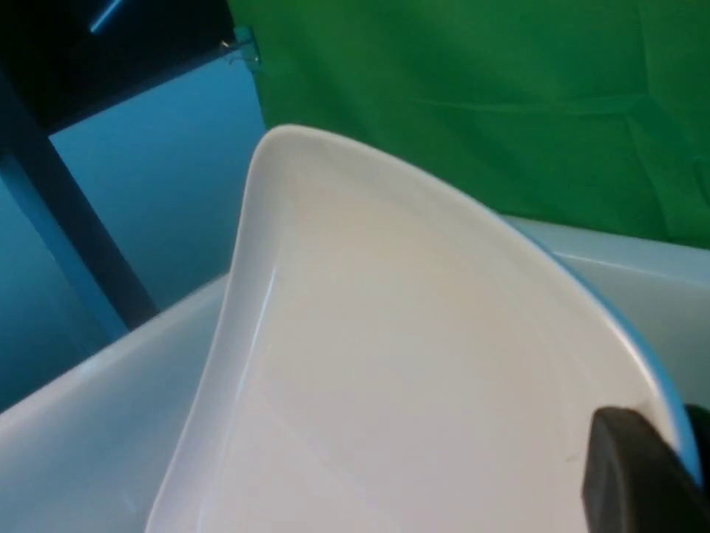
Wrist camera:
### Less than 20 inches from the camera: is that where the point at (511, 121) is? Reply YES or NO.
YES

### I want to know how far the point at (598, 457) is from the camera. Say it as you would aloud.
four inches

### how much further back is the point at (309, 101) compared to the point at (592, 249)
Say it as you would aloud.
six inches

### Pick the nearer of the point at (611, 504) and the point at (316, 47).
the point at (611, 504)

### Find the depth of the point at (619, 474). Say it as you would aloud.
three inches

### how far is the point at (511, 121) from the point at (611, 504) in real life
Say it as you would aloud.
twelve inches

### Quick check: how far is the point at (316, 47) from the point at (309, 101)? Say it as you would aloud.
two inches

